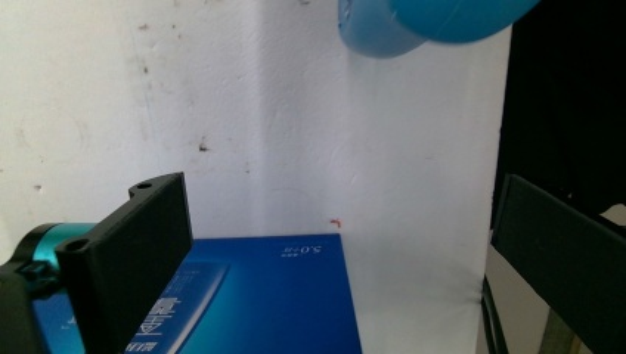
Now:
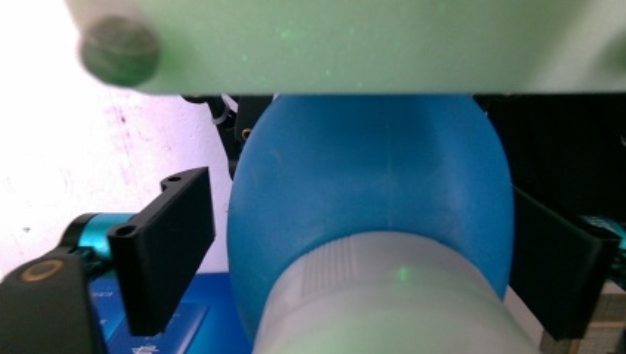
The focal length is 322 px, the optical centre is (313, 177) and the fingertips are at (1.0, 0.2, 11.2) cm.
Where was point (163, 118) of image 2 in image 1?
[187, 70]
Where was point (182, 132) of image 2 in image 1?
[206, 85]
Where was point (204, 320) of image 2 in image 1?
[224, 281]
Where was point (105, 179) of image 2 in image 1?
[123, 133]
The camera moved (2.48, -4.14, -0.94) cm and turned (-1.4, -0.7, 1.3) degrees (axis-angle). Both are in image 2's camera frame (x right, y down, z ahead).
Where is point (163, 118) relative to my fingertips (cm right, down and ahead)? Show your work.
Same point in image 1: (187, 70)
Lens distortion: small
Corrected for the turn = (187, 70) rotated by (1.4, 0.7, -1.3) degrees = (188, 65)
Shift in y = 65 - 118 = -53 px
Pixels from centre = 65 - 177 = -112 px
Depth = (focal length · move down - pixels from centre · move ahead) / shift = (322 · (-4.14) - (-112) · (-0.94)) / (-53) = (-1333.08 - 105.28) / (-53) = -1438.36 / (-53) = 27.1 cm
Right of the camera = (x - centre x) · depth / focal length = (163 - 313) · 27.1 / 322 = -12.6 cm
Down from the camera = (y - centre y) · depth / focal length = (118 - 177) · 27.1 / 322 = -5.0 cm
From the fingertips = (right, down, depth) - fingertips = (-12.6, -5.0, 27.1) - (1.0, 0.2, 11.2) = (-13.6, -5.2, 15.9) cm
Between the fingers? no
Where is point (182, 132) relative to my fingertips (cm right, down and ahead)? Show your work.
Same point in image 1: (206, 85)
Lens distortion: small
Corrected for the turn = (206, 85) rotated by (1.4, 0.7, -1.3) degrees = (207, 79)
Shift in y = 79 - 132 = -53 px
Pixels from centre = 79 - 177 = -98 px
Depth = (focal length · move down - pixels from centre · move ahead) / shift = (322 · (-4.14) - (-98) · (-0.94)) / (-53) = (-1333.08 - 92.12) / (-53) = -1425.2 / (-53) = 26.9 cm
Right of the camera = (x - centre x) · depth / focal length = (182 - 313) · 26.9 / 322 = -10.9 cm
Down from the camera = (y - centre y) · depth / focal length = (132 - 177) · 26.9 / 322 = -3.8 cm
From the fingertips = (right, down, depth) - fingertips = (-10.9, -3.8, 26.9) - (1.0, 0.2, 11.2) = (-11.9, -4.0, 15.7) cm
Between the fingers? no
